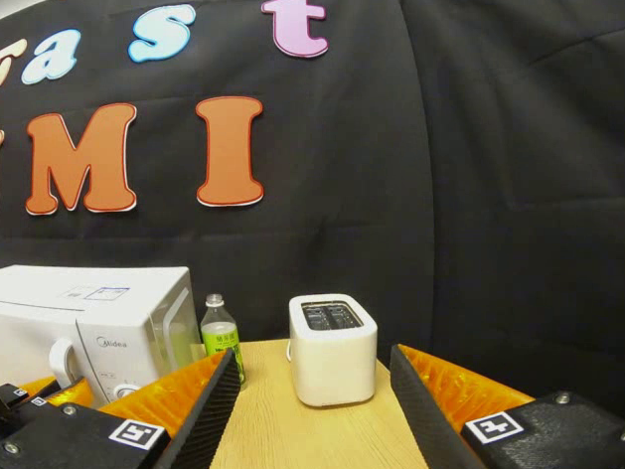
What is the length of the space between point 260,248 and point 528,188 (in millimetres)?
671

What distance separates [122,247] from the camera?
717mm

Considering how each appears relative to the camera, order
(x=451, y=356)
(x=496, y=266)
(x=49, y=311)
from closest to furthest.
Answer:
1. (x=49, y=311)
2. (x=496, y=266)
3. (x=451, y=356)

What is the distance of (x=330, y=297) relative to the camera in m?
0.60

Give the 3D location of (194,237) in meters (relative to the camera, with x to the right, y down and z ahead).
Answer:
(-0.294, 0.013, 0.754)

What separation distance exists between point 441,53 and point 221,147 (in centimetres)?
76.6

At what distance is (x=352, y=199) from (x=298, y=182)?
0.496 ft

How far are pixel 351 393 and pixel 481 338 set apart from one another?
47.2 cm

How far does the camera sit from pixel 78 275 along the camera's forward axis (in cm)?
43.4

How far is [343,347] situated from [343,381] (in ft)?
0.23

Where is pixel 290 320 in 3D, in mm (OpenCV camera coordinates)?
(-36, 163, 512)

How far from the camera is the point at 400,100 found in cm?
84.8

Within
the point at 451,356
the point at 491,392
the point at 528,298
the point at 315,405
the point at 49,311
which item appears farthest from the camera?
the point at 451,356

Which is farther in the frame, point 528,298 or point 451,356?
point 451,356

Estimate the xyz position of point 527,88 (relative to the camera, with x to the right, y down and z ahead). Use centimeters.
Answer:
(52.1, -38.3, 56.0)

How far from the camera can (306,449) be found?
34.5 cm

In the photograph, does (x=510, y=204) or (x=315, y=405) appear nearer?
(x=315, y=405)

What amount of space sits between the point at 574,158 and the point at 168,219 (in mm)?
955

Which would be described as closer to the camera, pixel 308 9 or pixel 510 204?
pixel 510 204

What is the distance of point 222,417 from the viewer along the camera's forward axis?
113 millimetres

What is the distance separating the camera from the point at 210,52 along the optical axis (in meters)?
0.72

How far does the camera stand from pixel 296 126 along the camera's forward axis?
0.79 meters

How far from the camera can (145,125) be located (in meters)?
0.70
